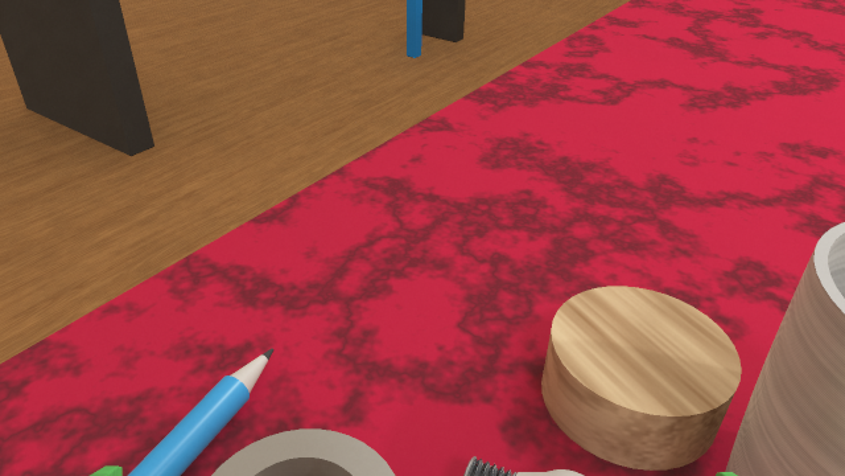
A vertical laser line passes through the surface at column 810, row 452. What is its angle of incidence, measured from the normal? 89°
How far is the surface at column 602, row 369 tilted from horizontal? 0°
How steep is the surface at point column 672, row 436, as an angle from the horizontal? 90°
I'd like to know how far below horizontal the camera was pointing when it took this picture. 35°
